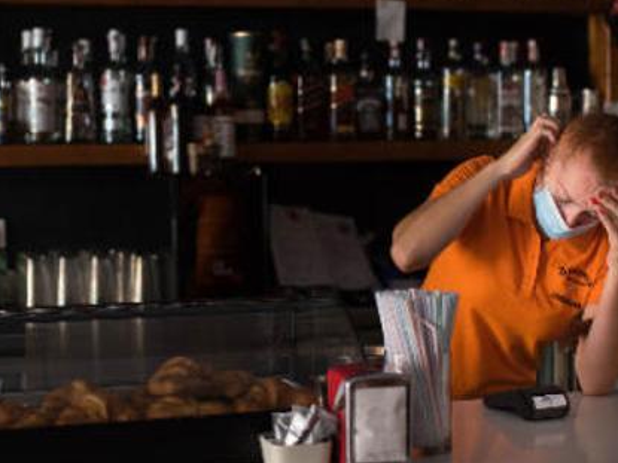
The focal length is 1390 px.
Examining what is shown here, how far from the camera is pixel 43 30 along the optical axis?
366 cm

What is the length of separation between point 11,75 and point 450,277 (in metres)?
1.71

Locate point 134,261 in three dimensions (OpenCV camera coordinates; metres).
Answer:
(-0.46, 0.08, 3.68)

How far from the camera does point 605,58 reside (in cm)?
423

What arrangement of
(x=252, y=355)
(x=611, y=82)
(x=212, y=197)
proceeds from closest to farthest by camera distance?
(x=252, y=355), (x=212, y=197), (x=611, y=82)

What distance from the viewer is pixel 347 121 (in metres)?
3.86

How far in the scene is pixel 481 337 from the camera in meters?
2.51

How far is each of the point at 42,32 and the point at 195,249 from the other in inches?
28.1

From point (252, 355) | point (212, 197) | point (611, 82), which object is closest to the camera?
point (252, 355)

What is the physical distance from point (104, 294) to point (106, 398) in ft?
5.77

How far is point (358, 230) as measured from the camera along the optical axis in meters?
4.18

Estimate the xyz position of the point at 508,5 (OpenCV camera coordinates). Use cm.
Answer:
(57, -64, 397)

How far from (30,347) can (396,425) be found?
529mm

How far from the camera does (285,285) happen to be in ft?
12.6

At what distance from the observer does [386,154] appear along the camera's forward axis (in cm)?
381

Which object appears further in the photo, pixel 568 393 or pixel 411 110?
pixel 411 110

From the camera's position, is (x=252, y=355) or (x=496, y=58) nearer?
(x=252, y=355)

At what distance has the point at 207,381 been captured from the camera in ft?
6.40

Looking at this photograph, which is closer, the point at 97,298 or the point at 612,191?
the point at 612,191

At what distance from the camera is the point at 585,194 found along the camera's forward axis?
89.4 inches

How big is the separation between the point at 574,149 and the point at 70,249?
6.49 feet

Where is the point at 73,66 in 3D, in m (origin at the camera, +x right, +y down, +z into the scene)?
(-0.63, -0.44, 3.67)

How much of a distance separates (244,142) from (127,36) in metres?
0.52
